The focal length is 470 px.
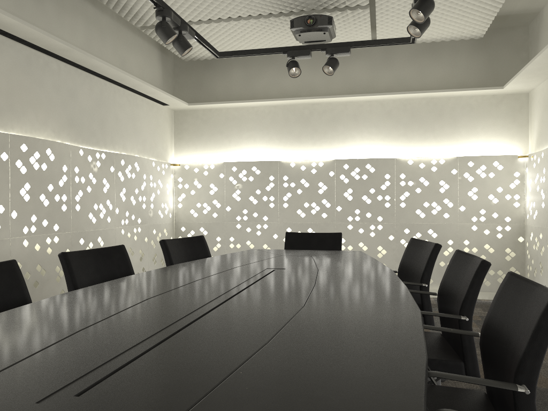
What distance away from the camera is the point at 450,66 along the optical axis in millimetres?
4748

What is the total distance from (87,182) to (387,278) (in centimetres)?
266

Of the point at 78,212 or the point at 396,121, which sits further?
the point at 396,121

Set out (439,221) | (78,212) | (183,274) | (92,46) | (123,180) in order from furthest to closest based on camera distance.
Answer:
(439,221) → (123,180) → (92,46) → (78,212) → (183,274)

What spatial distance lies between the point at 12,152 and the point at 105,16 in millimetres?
1724

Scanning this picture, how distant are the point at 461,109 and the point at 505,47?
28.0 inches

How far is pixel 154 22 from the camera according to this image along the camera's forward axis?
158 inches

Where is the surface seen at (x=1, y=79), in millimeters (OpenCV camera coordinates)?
(-1702, -788, 2969)

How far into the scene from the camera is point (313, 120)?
16.6 ft

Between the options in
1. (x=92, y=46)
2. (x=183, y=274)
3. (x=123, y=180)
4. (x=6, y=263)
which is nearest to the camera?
(x=6, y=263)

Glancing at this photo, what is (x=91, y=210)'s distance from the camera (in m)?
3.76

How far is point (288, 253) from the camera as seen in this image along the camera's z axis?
296cm

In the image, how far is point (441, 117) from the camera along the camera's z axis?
477 cm

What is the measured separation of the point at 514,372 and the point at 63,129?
3359 mm

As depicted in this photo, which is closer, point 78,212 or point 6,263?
point 6,263

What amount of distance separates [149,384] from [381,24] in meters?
3.92

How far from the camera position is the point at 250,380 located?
86 centimetres

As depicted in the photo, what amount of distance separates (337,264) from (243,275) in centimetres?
58

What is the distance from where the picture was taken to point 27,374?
889 millimetres

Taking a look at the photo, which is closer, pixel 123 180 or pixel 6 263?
pixel 6 263

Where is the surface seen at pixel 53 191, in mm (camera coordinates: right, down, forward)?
(-1555, -96, 3343)

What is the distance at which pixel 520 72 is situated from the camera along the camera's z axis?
3883 millimetres

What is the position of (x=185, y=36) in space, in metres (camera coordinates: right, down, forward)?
(-0.55, -1.06, 2.97)
